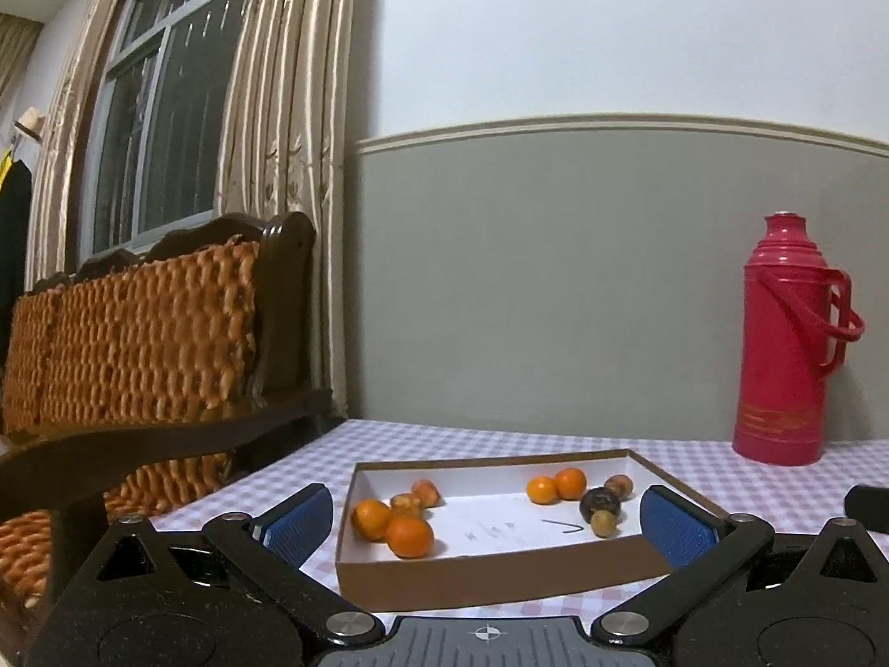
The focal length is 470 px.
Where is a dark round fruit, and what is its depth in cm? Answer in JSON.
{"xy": [601, 498], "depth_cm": 45.1}
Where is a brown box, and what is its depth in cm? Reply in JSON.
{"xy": [504, 560], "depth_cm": 31.6}
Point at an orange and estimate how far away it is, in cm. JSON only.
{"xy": [410, 538], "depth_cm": 37.4}
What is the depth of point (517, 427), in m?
0.83
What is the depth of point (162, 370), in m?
0.76
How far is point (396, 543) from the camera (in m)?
0.37
